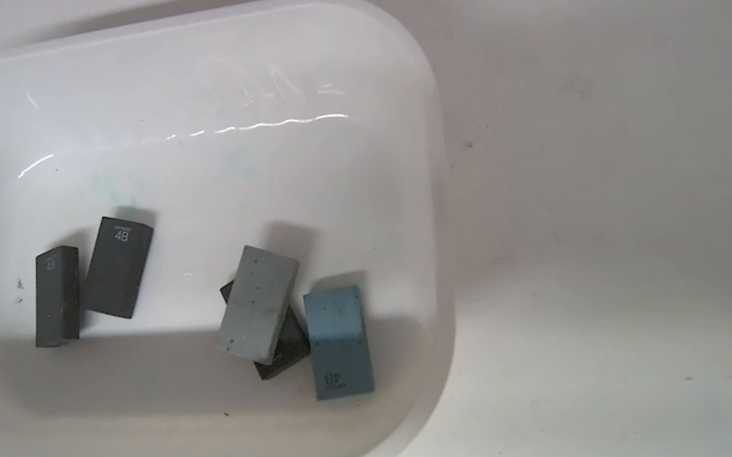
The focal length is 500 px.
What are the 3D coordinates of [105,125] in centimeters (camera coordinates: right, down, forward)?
(-13.2, -4.8, 24.6)

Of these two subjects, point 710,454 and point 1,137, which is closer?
point 710,454

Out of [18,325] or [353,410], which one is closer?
[353,410]

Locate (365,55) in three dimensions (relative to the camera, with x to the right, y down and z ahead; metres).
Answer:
(-0.001, -0.063, 0.205)

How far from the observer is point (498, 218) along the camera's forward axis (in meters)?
0.23

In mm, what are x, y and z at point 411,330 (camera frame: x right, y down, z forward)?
(20, 43, 219)

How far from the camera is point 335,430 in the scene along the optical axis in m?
0.21

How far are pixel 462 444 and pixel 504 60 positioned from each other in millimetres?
165

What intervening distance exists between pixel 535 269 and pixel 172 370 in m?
0.17

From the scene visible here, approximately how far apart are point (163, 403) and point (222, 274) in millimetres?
64

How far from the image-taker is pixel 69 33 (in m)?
0.29

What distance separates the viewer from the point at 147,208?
250mm

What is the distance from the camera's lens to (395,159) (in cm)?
23.7

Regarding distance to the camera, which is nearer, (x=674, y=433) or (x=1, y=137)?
(x=674, y=433)

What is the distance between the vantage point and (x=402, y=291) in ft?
0.73

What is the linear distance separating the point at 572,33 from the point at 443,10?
60 millimetres

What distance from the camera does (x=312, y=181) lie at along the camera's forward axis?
241 millimetres

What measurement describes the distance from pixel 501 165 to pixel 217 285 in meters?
0.14

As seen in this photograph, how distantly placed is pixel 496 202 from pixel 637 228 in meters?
0.06

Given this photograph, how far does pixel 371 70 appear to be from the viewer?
211mm

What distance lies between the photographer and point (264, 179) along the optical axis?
9.64 inches
